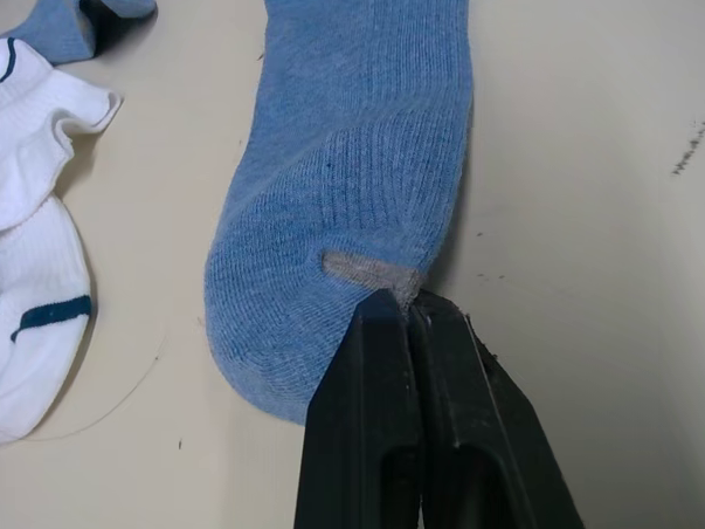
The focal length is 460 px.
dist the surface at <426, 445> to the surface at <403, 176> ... 7 centimetres
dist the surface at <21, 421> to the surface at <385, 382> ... 14 centimetres
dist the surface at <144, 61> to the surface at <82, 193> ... 8 centimetres
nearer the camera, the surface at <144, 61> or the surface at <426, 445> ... The surface at <426, 445>
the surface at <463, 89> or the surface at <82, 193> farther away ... The surface at <82, 193>
